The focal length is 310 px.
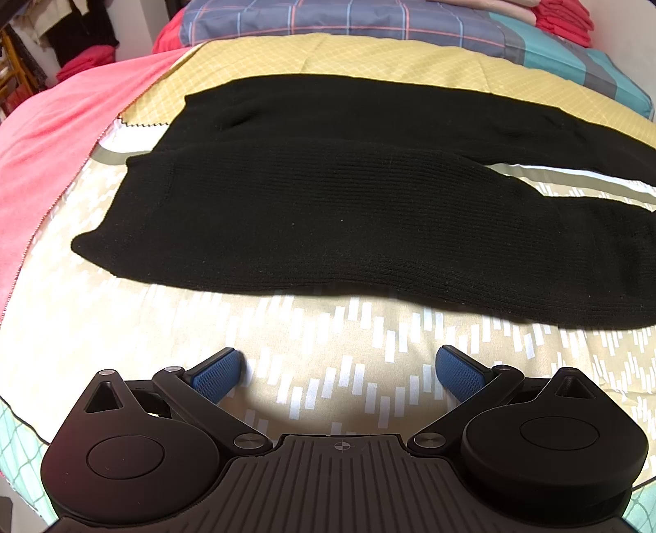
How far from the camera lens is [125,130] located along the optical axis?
0.914 feet

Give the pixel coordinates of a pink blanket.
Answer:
(53, 135)

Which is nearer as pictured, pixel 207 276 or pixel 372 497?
pixel 372 497

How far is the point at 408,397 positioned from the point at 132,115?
43.3cm

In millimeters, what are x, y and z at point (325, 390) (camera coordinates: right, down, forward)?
(-6, 52, 135)

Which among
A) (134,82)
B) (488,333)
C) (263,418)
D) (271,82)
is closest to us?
(263,418)

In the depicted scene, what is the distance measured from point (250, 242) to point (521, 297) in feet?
0.517

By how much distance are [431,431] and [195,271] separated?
0.151m

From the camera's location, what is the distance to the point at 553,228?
0.543ft

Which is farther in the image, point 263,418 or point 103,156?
point 103,156

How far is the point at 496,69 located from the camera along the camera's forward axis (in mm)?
336

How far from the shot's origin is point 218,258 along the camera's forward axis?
16.8 centimetres

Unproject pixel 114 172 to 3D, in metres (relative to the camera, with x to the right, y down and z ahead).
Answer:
(-0.240, -0.112, 0.246)

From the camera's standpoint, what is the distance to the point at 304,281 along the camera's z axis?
0.157 meters

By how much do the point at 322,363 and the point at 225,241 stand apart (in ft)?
0.304

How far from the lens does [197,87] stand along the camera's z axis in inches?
12.30

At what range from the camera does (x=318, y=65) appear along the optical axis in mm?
318

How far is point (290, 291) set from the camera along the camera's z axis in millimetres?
162
